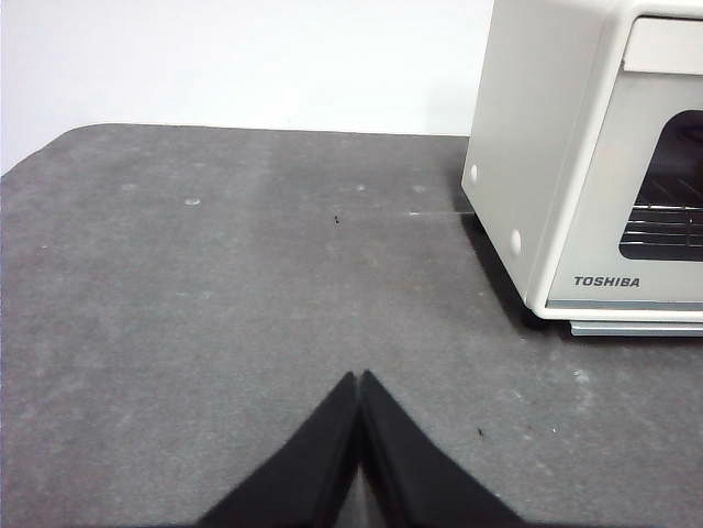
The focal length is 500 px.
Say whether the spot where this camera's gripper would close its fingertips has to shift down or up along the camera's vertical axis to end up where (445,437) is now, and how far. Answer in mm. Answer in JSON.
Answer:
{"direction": "down", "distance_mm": 62}

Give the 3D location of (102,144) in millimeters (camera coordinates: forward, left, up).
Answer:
(623, 319, 149)

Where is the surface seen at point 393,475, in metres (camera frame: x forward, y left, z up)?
(0.075, -0.005, -0.032)

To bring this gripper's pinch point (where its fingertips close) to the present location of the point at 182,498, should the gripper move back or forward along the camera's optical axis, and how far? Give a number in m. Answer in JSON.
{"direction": "forward", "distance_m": 0.105}

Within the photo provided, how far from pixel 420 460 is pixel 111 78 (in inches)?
28.58

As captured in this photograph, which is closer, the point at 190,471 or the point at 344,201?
the point at 190,471

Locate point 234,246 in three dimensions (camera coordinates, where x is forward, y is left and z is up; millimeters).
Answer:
(422, 106, 15)

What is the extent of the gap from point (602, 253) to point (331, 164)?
1.227 feet

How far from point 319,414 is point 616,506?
0.677 ft

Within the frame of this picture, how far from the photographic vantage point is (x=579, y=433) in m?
0.27

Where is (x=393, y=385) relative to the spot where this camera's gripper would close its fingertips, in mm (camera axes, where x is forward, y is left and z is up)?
(172, -19, -42)

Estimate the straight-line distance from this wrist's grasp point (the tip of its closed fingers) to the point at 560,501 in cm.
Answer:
17.0

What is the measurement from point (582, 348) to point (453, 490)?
0.977ft

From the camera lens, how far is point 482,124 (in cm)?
42.6

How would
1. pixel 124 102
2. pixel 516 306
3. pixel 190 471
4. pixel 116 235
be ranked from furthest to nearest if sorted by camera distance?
pixel 124 102 > pixel 116 235 > pixel 516 306 > pixel 190 471

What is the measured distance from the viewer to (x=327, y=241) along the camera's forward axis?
17.36 inches

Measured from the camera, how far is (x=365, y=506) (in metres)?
0.23

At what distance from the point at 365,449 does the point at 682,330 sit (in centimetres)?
30.0

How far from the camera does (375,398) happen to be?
0.346 feet

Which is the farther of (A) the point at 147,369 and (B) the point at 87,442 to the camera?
(A) the point at 147,369

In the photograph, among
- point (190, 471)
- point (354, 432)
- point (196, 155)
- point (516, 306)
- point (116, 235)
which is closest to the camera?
point (354, 432)

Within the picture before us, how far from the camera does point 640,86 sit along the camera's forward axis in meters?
0.24

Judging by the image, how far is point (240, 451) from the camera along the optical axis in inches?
9.88

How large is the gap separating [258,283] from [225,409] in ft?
0.41

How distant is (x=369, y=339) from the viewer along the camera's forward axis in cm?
33.0

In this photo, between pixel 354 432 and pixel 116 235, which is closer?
pixel 354 432

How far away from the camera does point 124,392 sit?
28.0cm
